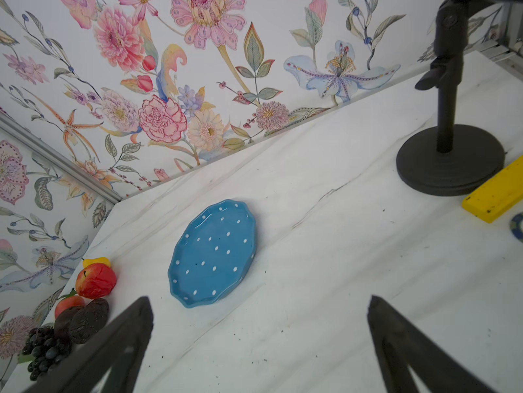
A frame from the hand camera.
Horizontal move in the image needed to bring the yellow block at pixel column 494, row 199 to the blue dotted fruit bowl at pixel column 215, row 249: left.
Pushing the blue dotted fruit bowl at pixel column 215, row 249 to the yellow block at pixel column 494, row 199 moves it, in depth from the camera, closer
